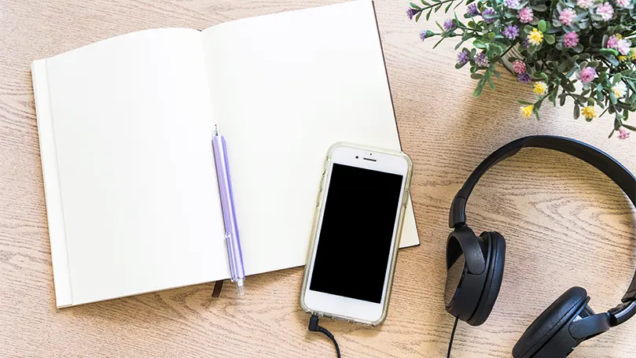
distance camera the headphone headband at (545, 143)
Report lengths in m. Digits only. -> 0.671
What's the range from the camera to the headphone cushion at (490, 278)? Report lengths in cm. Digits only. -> 61.1
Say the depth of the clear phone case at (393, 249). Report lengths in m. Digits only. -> 0.679
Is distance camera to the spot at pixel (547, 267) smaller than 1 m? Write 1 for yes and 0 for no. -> 1
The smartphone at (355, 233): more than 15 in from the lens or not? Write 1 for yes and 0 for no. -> 1
